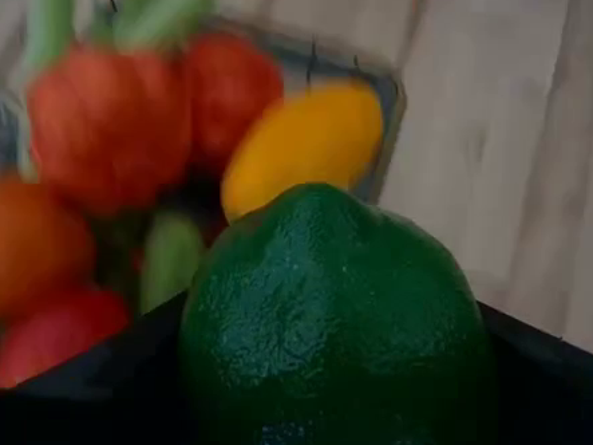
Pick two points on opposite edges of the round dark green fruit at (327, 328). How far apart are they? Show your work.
Physical size ≈ 5.5 cm
Endpoints: (181, 328), (483, 328)
Apparent size = 483 - 181 = 302 px
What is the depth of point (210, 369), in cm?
7.5
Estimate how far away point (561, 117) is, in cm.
38.2
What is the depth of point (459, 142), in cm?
37.2
